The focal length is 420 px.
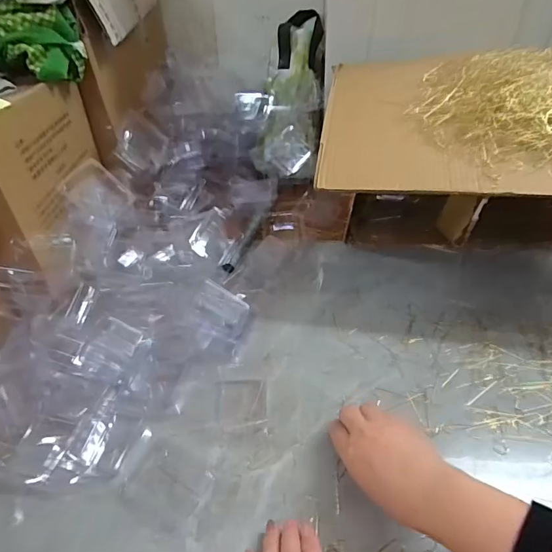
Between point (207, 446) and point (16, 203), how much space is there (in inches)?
15.04

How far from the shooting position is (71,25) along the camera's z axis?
607 mm

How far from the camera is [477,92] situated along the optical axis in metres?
0.605

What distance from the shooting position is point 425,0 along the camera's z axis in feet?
2.452

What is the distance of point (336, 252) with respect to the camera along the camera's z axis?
0.714 m

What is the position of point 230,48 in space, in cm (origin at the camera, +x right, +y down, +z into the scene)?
(-10.4, -51.4, 96.4)

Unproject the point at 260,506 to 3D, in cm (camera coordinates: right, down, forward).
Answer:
(-1.5, 22.4, 39.7)

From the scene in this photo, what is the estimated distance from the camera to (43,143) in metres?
0.588

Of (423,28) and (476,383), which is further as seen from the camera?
(423,28)

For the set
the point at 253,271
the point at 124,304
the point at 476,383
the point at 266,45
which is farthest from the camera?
the point at 266,45

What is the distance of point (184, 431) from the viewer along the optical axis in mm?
463

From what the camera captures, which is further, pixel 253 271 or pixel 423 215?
pixel 423 215

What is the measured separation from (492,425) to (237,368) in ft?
0.983

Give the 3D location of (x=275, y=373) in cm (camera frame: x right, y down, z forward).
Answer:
(-0.1, 12.4, 52.3)

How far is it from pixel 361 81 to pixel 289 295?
36.3cm

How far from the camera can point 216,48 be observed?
0.961 meters

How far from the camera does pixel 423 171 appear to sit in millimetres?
534

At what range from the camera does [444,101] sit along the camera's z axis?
612mm

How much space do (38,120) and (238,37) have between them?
550 mm

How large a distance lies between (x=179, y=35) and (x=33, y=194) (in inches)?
23.65

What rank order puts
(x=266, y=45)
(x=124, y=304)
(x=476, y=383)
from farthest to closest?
(x=266, y=45) > (x=124, y=304) > (x=476, y=383)

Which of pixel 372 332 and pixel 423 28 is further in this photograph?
pixel 423 28

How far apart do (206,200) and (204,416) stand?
387 mm
